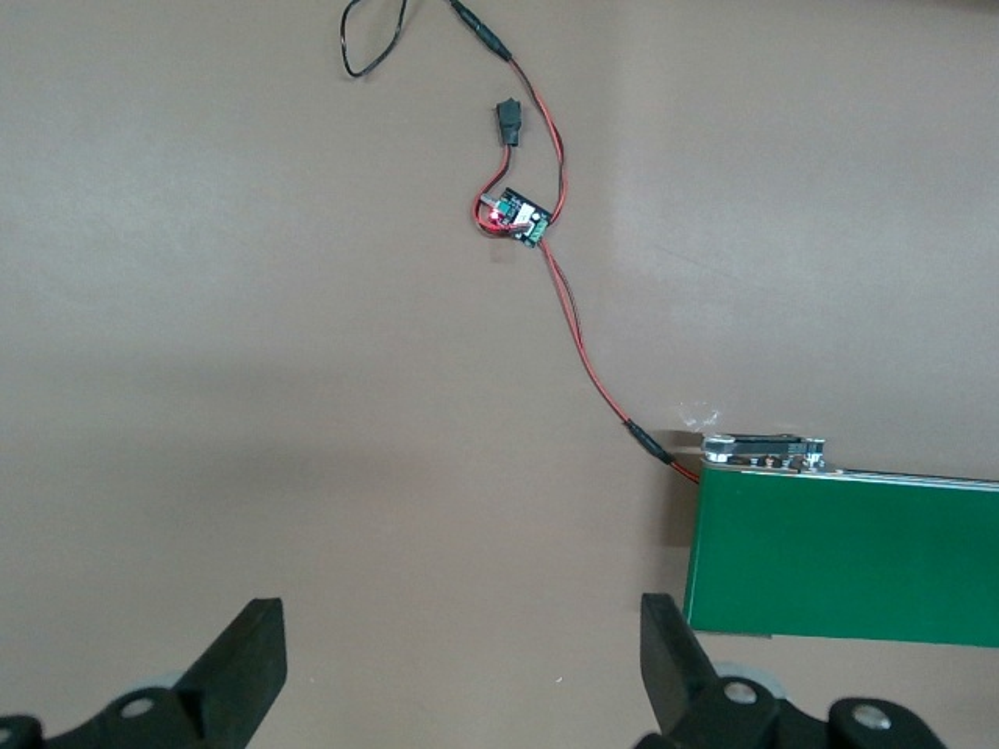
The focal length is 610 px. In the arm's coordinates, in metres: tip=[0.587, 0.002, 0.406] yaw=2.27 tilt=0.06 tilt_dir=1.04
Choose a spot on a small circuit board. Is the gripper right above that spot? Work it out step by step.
Small circuit board: at (515, 211)
Spot straight below the gripper: (484, 383)
Gap right in the image ≈ 0.032 m
Gap up in the image ≈ 0.157 m
Image right, in the arm's axes = (cos(yaw), sin(yaw)) = (cos(2.27), sin(2.27)) = (-0.644, 0.765)
Image up, in the arm's axes = (-sin(yaw), cos(yaw)) = (-0.765, -0.644)
Move = gap right × image right + gap up × image up = 0.032 × (-0.644, 0.765) + 0.157 × (-0.765, -0.644) = (-0.141, -0.077) m
Target = tip + move = (0.587, 0.002) + (-0.141, -0.077) = (0.446, -0.075) m
Length of the move = √((-0.141)² + (-0.077)²) = 0.161 m
Lined up (within 0.02 m)? 0.161 ≥ 0.02, so no
